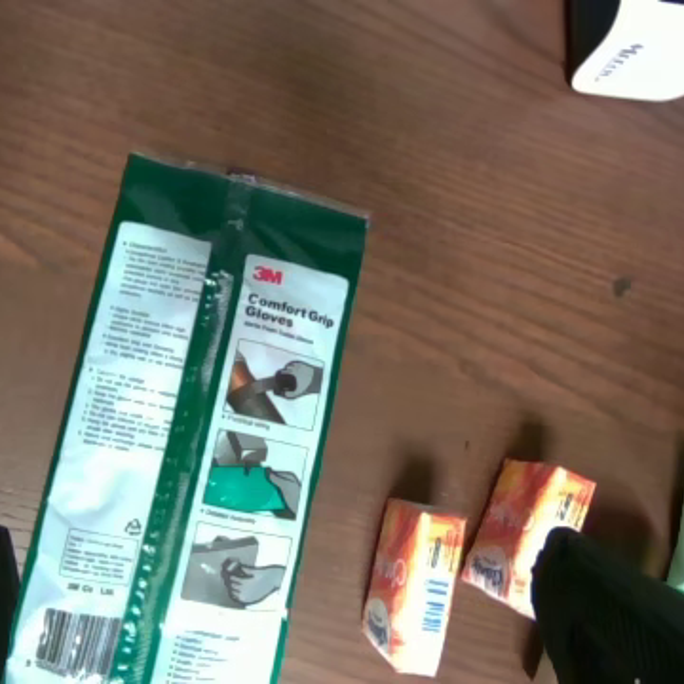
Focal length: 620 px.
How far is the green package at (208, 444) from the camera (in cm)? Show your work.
Physical size: about 13.5 cm
Endpoints: (65, 416), (320, 467)
Size in pixels = sqrt((320 - 65)^2 + (467 - 416)^2) = 260 px
Distance = focal length * physical size / size in pixels = 620 * 13.5 / 260 = 32.2 cm
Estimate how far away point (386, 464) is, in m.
0.348
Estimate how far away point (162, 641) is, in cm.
30.3
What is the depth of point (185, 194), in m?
0.338
